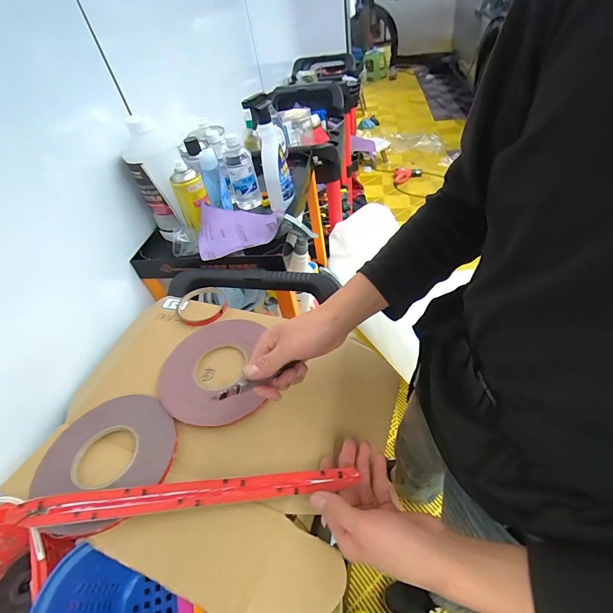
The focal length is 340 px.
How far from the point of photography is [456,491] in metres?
0.440

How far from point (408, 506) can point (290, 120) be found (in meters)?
1.432

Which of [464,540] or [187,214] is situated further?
[187,214]

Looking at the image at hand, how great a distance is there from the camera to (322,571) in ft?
1.082

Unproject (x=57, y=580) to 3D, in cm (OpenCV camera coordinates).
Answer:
(-24.9, 27.4, 33.9)

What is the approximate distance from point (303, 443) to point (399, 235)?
28.5cm

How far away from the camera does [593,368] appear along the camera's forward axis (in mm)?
210

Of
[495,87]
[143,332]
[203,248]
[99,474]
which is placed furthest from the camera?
[203,248]

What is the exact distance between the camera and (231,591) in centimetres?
31.4

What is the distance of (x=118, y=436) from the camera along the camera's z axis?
1.507 ft

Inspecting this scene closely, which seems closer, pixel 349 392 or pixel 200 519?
pixel 200 519

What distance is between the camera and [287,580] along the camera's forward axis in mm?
323

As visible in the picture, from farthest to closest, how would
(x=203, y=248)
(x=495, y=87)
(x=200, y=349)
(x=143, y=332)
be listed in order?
(x=203, y=248)
(x=143, y=332)
(x=200, y=349)
(x=495, y=87)

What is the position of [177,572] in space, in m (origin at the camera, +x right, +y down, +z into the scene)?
(-0.126, 0.260, 0.331)

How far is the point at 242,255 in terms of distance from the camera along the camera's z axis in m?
0.709

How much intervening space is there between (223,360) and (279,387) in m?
0.151

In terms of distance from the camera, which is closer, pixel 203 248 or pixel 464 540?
pixel 464 540

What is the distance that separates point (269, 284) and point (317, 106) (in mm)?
1192

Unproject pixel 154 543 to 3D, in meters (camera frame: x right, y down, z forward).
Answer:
(-0.157, 0.246, 0.352)

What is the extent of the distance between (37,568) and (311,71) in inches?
91.73

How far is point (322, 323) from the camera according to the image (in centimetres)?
38.5

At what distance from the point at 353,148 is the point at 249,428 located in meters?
1.996

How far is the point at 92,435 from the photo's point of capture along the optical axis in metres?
0.454
